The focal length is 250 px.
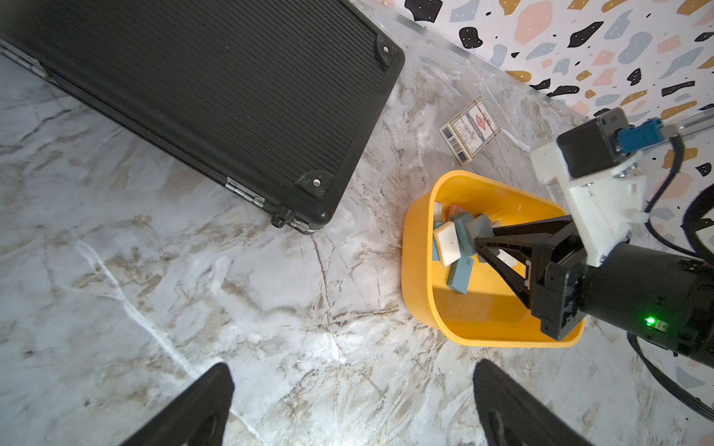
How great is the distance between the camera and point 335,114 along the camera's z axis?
218mm

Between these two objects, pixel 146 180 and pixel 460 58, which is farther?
pixel 460 58

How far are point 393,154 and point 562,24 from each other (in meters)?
0.349

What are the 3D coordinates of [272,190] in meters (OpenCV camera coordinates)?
(-0.062, -0.029, 0.191)

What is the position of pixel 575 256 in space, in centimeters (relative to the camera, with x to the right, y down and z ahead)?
(16.7, 1.7, 18.7)

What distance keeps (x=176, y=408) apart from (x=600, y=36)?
2.117 ft

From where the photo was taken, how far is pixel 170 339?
7.84 inches

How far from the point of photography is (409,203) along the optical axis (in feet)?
1.016

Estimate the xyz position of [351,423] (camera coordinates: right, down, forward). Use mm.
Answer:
(-1, 173, 242)

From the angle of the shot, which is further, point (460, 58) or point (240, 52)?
point (460, 58)

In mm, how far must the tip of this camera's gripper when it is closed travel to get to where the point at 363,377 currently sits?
181

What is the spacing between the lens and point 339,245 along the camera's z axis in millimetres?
265

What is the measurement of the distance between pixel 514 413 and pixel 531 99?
1.788ft

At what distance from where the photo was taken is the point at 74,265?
0.185m

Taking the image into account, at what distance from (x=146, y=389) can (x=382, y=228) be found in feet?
0.795

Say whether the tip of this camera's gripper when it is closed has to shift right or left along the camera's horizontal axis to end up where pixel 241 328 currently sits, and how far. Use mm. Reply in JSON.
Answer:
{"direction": "left", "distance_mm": 97}

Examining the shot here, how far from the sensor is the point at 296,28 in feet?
0.714

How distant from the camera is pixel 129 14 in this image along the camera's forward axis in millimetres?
172

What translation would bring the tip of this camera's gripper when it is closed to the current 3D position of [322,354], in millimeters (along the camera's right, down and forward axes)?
(-30, 60, 146)

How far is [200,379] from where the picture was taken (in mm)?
85

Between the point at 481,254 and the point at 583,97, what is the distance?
49.6 cm

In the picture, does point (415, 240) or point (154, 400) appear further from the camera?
point (415, 240)

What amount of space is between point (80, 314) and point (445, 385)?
341 millimetres

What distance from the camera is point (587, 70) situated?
1.484ft

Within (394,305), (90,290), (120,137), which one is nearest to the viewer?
(90,290)

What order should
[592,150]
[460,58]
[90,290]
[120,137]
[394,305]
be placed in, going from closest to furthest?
[592,150] < [90,290] < [120,137] < [394,305] < [460,58]

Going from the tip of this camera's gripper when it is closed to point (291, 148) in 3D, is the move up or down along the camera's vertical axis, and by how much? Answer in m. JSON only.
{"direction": "up", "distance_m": 0.112}
